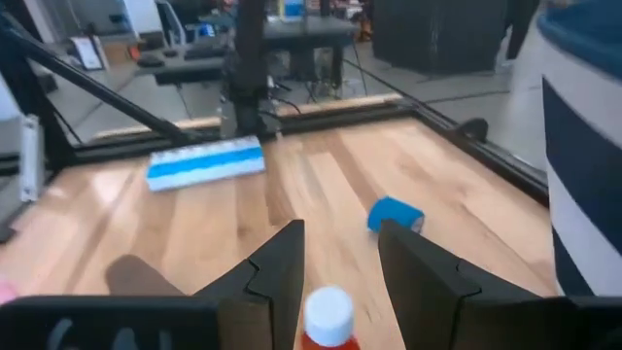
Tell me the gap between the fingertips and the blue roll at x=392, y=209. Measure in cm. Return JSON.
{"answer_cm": 27.9}

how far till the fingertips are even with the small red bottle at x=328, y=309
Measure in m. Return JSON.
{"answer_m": 0.051}

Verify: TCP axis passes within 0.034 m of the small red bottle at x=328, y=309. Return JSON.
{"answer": false}

